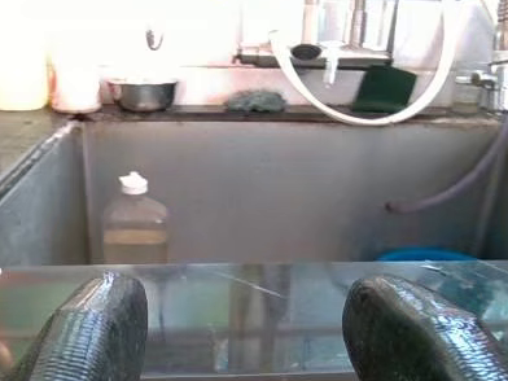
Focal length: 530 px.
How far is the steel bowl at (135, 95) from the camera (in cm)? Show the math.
Actual span ≈ 7.2 cm
Opposite edges: (112, 95), (174, 95)
Apparent span = 174 − 112 = 62 px
Distance from the camera = focal length × actual span / apparent span = 530 × 7.2 / 62 = 61.5 cm
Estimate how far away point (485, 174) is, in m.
0.65
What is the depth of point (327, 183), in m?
0.64
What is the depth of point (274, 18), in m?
0.58
